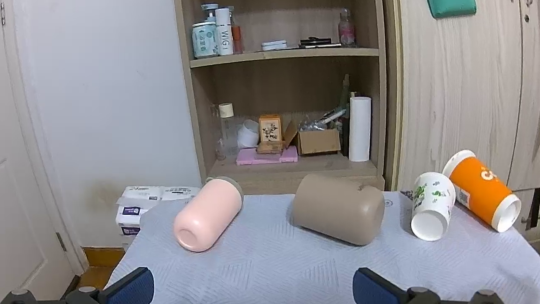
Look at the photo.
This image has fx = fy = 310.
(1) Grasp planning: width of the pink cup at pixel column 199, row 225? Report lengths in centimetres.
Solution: 5.9
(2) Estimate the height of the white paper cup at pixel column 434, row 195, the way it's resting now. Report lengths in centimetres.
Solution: 6.6
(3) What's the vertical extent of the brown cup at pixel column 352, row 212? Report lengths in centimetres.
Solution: 7.5
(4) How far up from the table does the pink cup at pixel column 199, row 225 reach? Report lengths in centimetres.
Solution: 6.4
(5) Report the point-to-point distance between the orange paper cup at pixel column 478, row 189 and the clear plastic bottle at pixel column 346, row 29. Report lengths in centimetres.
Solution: 66.3
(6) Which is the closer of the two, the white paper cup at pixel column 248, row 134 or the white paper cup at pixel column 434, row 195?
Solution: white paper cup at pixel column 434, row 195
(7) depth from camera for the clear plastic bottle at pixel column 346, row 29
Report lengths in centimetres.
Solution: 81.5
